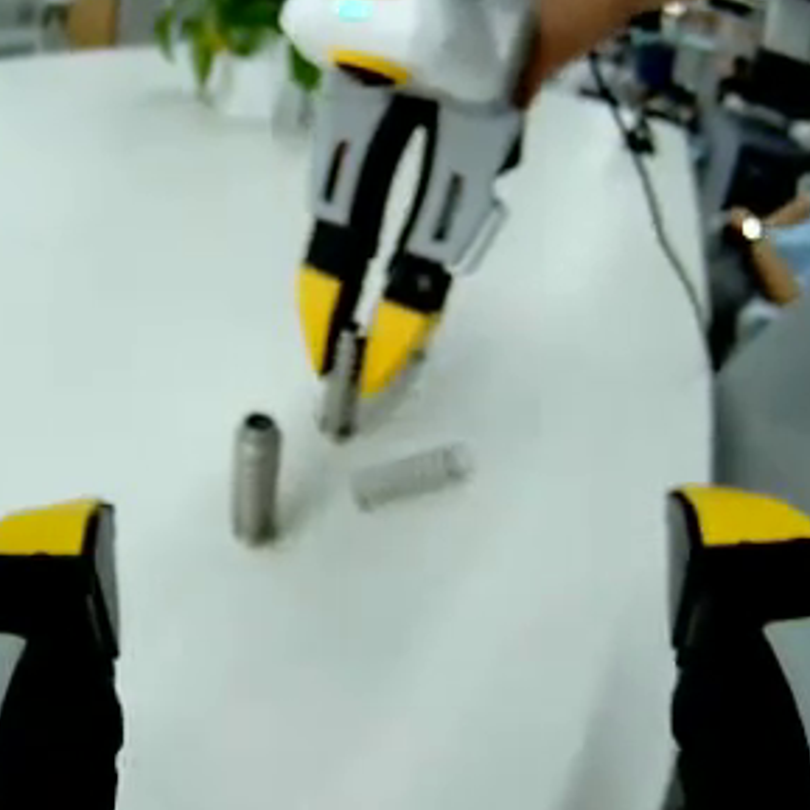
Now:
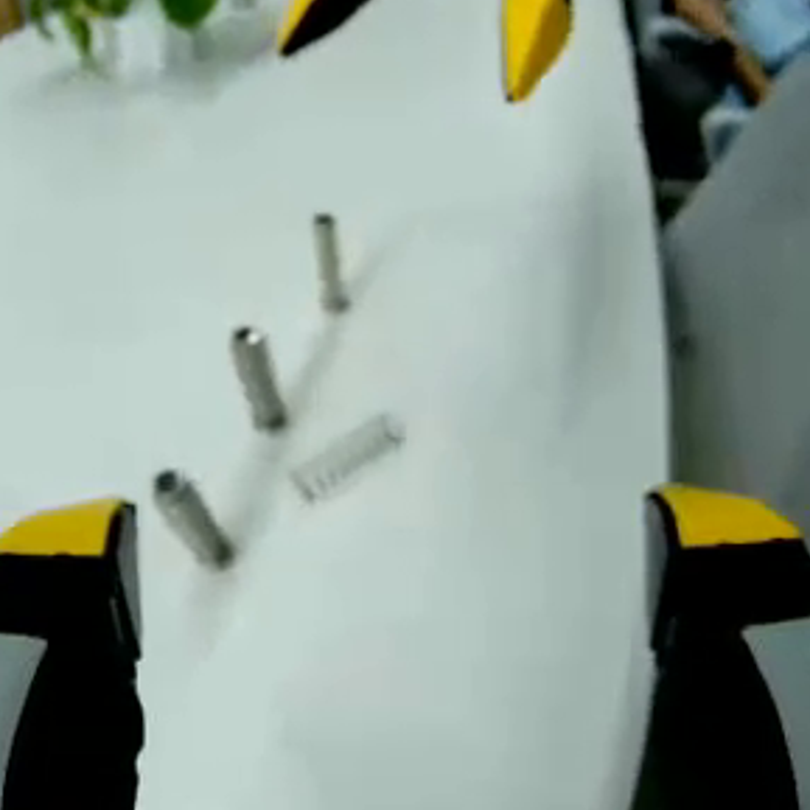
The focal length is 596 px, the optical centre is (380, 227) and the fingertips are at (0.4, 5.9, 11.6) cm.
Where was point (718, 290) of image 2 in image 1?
[764, 439]
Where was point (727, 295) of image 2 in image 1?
[772, 444]
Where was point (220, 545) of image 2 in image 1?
[266, 522]
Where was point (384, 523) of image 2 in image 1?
[439, 543]
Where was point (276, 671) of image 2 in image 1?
[306, 656]
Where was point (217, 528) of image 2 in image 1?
[274, 502]
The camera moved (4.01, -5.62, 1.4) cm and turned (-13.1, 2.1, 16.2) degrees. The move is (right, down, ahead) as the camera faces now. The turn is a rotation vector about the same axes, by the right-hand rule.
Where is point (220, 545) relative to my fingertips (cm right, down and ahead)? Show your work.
In image 1: (266, 522)
Lens distortion: too large to triangulate
Estimated depth ≈ 20.4 cm
Right of the camera ≈ -6.3 cm
Down from the camera ≈ 12.5 cm
From the fingertips = (right, down, depth) − fingertips = (-6.3, 12.5, 20.4) − (0.4, 5.9, 11.6) = (-6.7, 6.6, 8.8) cm
If I closed now, would that point be between the fingertips? no
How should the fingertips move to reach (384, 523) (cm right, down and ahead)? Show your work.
In image 1: (439, 543)
Lens distortion: significant, but it mostly cancels in the depth
With the camera's turn undone = (439, 543) rotated by (13.1, -2.1, -16.2) degrees = (473, 363)
Disparity in y = 363 − 523 = -160 px
Pixels from centre = 363 − 227 = 136 px
Depth = (focal length × move down − pixels from centre × move ahead) ÷ disparity = (596 × (-5.62) − 136 × 1.4) ÷ (-160) = (-3349.52 − 190.4) ÷ (-160) = -3539.92 ÷ (-160) = 22.1 cm
Right of the camera ≈ 0.1 cm
Down from the camera ≈ 12.0 cm
From the fingertips = (right, down, depth) − fingertips = (0.1, 12.0, 22.1) − (0.4, 5.9, 11.6) = (-0.3, 6.1, 10.5) cm
If I closed now, would that point be between the fingertips? no
